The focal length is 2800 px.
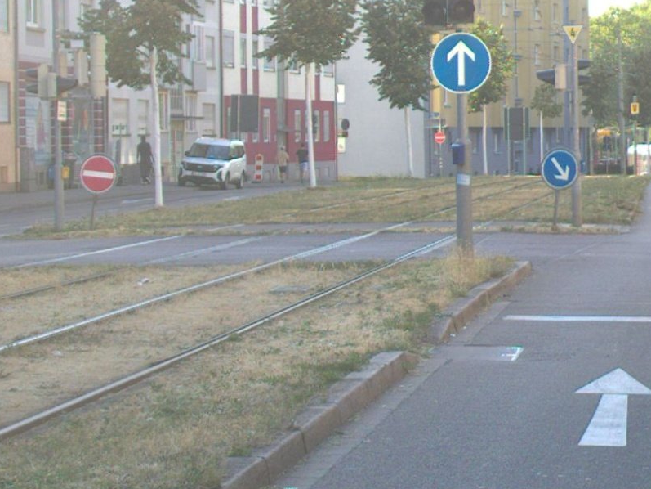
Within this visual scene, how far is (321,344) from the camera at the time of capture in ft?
66.0

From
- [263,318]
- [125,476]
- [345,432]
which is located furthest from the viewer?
[263,318]

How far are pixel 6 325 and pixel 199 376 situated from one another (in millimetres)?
5909

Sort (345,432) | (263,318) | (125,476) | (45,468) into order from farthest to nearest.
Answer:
(263,318) > (345,432) > (45,468) > (125,476)

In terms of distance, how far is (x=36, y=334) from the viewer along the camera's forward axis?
873 inches

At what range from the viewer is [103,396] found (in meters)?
16.6

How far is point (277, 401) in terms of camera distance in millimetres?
14897

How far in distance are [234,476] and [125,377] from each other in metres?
6.75

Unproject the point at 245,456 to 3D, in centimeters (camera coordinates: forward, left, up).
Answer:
(1226, 35, -92)

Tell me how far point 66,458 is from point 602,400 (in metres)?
4.66

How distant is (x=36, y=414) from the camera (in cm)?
1561

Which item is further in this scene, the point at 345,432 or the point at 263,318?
the point at 263,318

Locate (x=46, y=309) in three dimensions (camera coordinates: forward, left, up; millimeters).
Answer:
(25226, 2485, -572)

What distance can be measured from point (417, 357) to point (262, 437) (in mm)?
5464

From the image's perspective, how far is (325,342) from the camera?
20.4m

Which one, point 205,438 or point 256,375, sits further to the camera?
point 256,375

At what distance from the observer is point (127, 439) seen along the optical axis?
43.7 feet

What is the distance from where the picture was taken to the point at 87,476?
11.6 m

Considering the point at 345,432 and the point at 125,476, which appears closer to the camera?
the point at 125,476

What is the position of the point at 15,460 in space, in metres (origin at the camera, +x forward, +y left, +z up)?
(12.93, 1.42, -0.98)

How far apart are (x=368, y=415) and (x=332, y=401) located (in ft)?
1.29

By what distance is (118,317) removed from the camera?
23719mm

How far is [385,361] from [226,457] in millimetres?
5507
